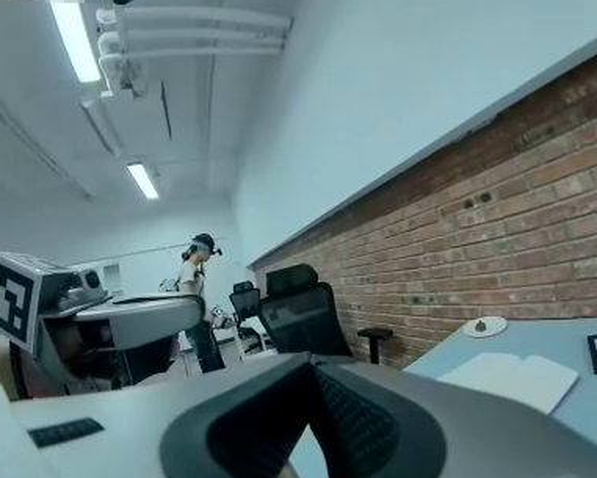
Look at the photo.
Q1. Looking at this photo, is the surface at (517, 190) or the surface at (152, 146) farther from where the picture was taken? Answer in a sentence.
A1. Checking the surface at (517, 190) against the surface at (152, 146), the farther from the camera turns out to be the surface at (152, 146).

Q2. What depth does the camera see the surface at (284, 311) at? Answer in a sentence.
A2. From the lens, the surface at (284, 311) is about 137.1 cm away.

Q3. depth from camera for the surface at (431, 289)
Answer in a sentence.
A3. The surface at (431, 289) sits 93.2 cm from the camera.

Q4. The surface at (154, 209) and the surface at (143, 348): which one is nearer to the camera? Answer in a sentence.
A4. In the comparison between the surface at (154, 209) and the surface at (143, 348), the closer to the camera is the surface at (143, 348).

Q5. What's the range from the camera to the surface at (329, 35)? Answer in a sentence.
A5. The range from the camera to the surface at (329, 35) is 100.7 cm.

